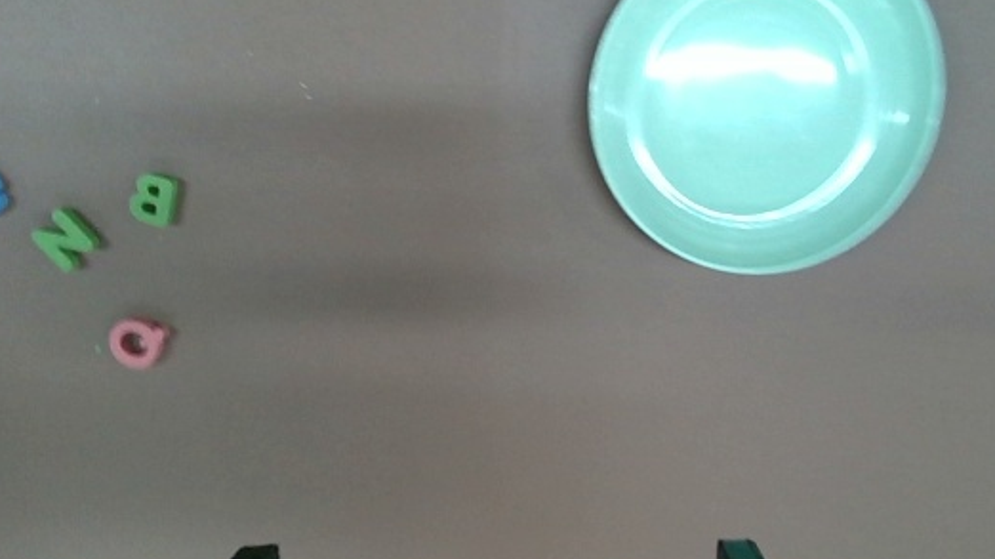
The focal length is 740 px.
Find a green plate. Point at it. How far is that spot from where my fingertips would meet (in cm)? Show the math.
Where the fingertips would meet: pixel (499, 554), depth ≈ 16.4 cm
Green plate: pixel (767, 94), depth ≈ 43.3 cm
Ahead = object depth - fingertip depth = 43.3 - 16.4 = 26.9 cm
Right of the fingertips ≈ 14.0 cm
Down from the fingertips ≈ -17.2 cm
Straight-line distance = √(ahead² + right² + down²) = √(26.9² + 14.0² + (-17.2)²) = 34.9 cm
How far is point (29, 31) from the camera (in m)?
0.436
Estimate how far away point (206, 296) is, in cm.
47.9
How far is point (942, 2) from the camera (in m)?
0.423
